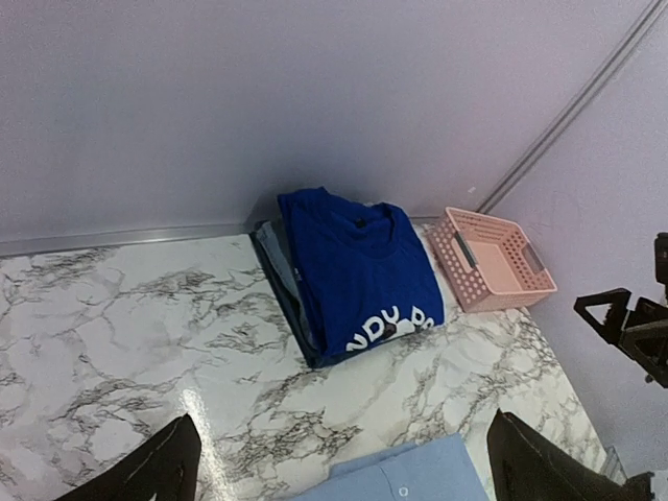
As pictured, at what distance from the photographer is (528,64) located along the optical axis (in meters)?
0.489

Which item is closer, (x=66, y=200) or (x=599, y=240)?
(x=66, y=200)

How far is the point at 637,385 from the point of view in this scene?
1.886 feet

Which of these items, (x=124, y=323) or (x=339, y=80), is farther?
(x=339, y=80)

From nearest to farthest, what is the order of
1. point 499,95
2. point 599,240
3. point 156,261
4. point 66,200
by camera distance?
point 66,200
point 156,261
point 499,95
point 599,240

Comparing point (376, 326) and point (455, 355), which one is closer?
point (376, 326)

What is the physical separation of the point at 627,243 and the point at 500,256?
1.089 ft

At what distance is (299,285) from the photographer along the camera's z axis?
440mm

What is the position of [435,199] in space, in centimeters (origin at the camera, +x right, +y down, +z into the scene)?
(21.0, -12.7, 75.2)

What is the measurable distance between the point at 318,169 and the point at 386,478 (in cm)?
43.2

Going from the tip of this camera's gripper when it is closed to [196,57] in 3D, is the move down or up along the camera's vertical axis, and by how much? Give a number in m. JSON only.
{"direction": "up", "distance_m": 0.252}

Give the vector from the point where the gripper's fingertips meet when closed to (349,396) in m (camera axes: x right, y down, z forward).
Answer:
(0.010, 0.126, 0.340)

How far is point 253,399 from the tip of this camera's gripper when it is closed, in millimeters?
319

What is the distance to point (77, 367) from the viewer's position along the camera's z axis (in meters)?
0.296

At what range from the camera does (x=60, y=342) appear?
299mm

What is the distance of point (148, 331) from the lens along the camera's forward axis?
36.4 centimetres

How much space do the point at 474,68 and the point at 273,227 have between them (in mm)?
386

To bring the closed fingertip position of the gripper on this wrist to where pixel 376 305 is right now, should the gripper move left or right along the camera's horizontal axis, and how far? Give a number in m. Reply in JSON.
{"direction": "right", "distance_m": 0.045}

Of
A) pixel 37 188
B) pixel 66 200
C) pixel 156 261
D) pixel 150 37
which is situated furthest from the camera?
pixel 156 261

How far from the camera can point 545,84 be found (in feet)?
1.811

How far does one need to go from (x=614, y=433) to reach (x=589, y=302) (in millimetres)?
617

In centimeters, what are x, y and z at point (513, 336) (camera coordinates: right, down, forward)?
(36.3, 16.6, 66.9)

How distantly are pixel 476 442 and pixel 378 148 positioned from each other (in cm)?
48.4

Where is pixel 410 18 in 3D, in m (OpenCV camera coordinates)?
(0.084, -0.286, 0.350)

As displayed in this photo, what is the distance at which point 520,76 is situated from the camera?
1.678 ft

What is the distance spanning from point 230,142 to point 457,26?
1.099ft

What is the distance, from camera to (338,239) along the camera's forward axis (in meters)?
0.465
